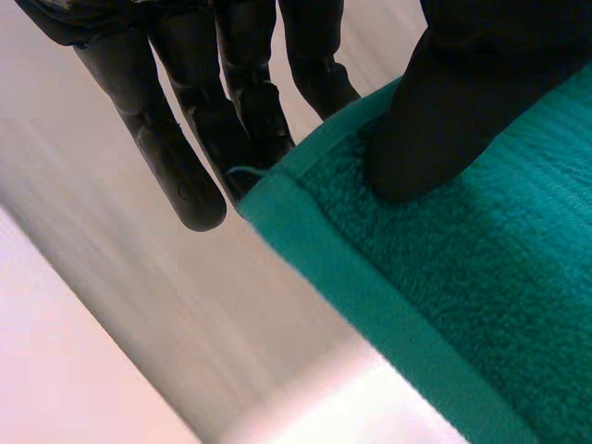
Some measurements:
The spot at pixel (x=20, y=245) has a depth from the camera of 20.7 inches.
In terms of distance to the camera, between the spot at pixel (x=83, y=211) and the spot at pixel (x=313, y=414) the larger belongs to the spot at pixel (x=83, y=211).
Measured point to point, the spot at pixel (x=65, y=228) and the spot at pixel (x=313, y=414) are 17.7 inches apart.
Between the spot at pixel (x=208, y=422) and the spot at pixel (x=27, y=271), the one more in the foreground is the spot at pixel (x=27, y=271).
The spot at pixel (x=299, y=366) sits 22.3 inches from the camera.
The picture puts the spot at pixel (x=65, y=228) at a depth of 21.6 inches.
